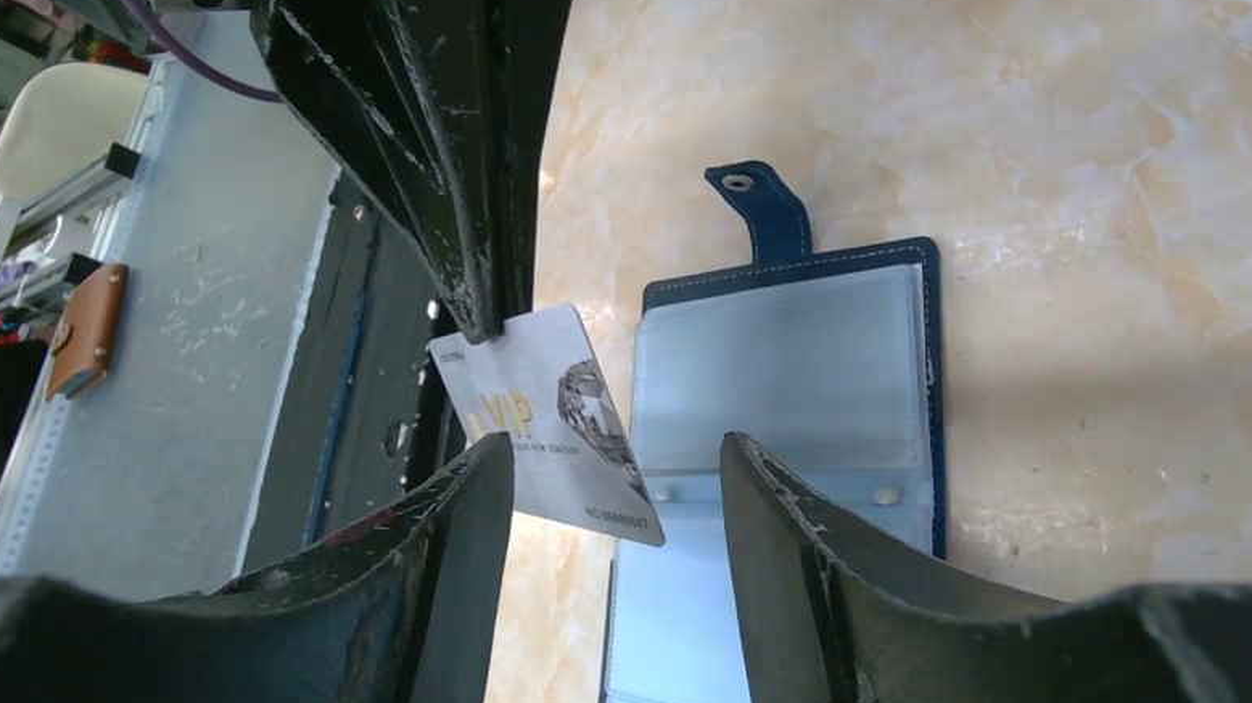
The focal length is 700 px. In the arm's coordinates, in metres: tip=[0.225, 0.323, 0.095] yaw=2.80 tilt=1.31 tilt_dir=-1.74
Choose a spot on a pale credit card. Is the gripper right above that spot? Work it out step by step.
Pale credit card: pixel (522, 380)
Where the gripper would land: (616, 449)
Offset right in the image ≈ -0.020 m
Offset up in the image ≈ 0.016 m
Image right, in the arm's axes = (cos(yaw), sin(yaw)) = (cos(2.80), sin(2.80)) = (-0.942, 0.335)
Image up, in the arm's axes = (-sin(yaw), cos(yaw)) = (-0.335, -0.942)
Move = offset right * image right + offset up * image up = -0.020 * (-0.942, 0.335) + 0.016 * (-0.335, -0.942) = (0.013, -0.022) m
Goal = tip + move = (0.225, 0.323) + (0.013, -0.022) = (0.238, 0.301) m
Length of the move = sqrt(0.013^2 + (-0.022)^2) = 0.026 m
Lined up (within 0.02 m)? 0.026 >= 0.02, so no
